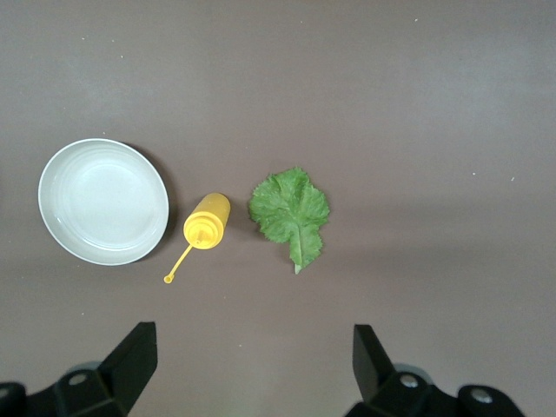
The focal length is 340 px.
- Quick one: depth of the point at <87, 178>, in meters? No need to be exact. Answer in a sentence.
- The camera sees the point at <87, 178> at a depth of 0.52 m.
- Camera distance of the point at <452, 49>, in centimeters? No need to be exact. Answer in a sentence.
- The distance from the camera to the point at <452, 49> is 49 cm.
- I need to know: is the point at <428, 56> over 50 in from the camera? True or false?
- False.
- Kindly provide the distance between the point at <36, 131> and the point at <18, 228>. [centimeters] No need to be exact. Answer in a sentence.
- The point at <36, 131> and the point at <18, 228> are 16 cm apart.
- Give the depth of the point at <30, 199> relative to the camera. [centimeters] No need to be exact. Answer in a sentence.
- The camera is separated from the point at <30, 199> by 53 cm.
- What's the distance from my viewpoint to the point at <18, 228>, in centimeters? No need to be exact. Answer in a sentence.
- The distance between the lens and the point at <18, 228> is 55 cm.
